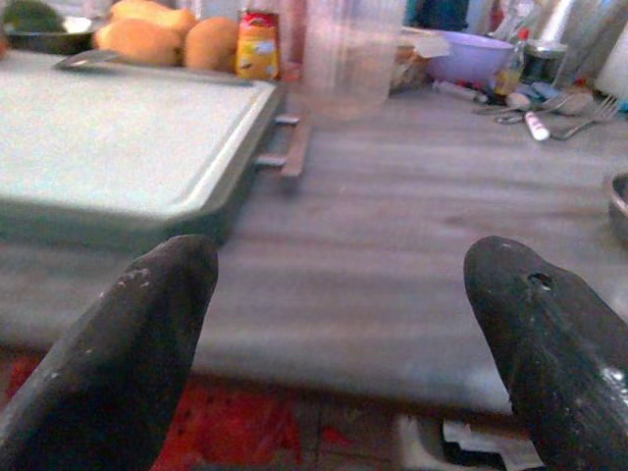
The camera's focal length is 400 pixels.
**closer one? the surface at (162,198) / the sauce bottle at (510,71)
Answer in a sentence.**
Between the sauce bottle at (510,71) and the surface at (162,198), the nearer to the camera turns out to be the surface at (162,198).

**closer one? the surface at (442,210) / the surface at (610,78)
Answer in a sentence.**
Between the surface at (610,78) and the surface at (442,210), the nearer to the camera turns out to be the surface at (442,210).

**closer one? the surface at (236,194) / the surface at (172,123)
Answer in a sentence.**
Between the surface at (172,123) and the surface at (236,194), the nearer to the camera turns out to be the surface at (236,194).

